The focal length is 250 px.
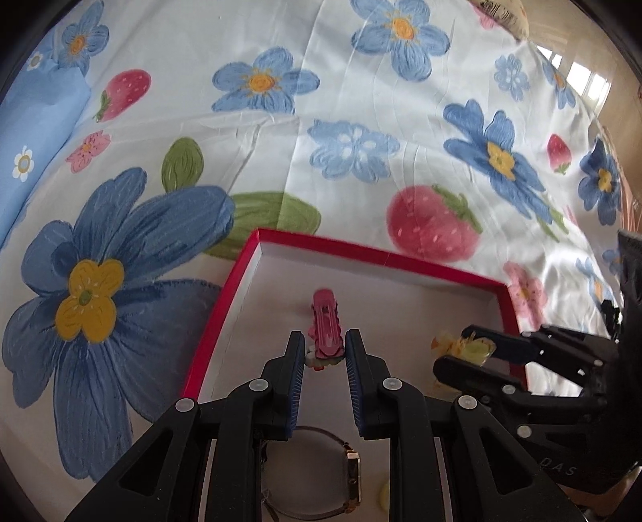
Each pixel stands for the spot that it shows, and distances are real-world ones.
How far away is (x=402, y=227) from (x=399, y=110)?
0.226 metres

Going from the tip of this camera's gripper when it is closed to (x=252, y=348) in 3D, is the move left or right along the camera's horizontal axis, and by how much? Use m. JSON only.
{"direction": "left", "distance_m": 0.045}

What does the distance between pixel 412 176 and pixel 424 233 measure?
3.35 inches

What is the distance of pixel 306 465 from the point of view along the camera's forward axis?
0.357 ft

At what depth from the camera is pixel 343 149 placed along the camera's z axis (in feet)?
0.847

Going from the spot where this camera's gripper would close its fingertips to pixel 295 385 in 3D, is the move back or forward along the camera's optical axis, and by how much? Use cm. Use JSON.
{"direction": "back", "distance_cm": 4.9}

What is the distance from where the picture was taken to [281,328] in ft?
0.511

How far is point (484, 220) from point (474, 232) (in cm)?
3.4

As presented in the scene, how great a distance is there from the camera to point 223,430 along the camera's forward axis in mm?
56

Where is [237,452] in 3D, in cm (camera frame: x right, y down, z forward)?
(-2.3, 4.6, 4.9)

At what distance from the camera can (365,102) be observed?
29.3 cm

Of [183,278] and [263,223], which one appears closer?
[183,278]

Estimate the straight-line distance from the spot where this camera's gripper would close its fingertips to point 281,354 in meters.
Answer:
0.035

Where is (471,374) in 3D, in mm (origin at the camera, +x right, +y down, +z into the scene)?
(78, 53, 108)

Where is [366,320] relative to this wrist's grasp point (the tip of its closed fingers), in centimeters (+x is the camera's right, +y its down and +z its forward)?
(2.8, -0.4, 3.5)

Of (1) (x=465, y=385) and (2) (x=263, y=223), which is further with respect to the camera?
(2) (x=263, y=223)

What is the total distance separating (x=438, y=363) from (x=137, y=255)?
22.5 cm

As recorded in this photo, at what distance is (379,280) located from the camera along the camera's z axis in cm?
18.4

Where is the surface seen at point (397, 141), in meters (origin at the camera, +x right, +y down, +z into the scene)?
(0.091, -0.168, 0.272)

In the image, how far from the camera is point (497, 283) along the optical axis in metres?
0.171

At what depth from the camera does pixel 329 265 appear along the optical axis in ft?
0.602

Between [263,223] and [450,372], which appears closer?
[450,372]

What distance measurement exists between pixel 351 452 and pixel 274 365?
2.53 inches

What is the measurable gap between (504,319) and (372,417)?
0.164 metres

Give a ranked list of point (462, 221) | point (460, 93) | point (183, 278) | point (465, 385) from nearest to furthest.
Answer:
1. point (465, 385)
2. point (183, 278)
3. point (462, 221)
4. point (460, 93)

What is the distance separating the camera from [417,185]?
0.841 ft

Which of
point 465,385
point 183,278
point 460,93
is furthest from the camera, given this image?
point 460,93
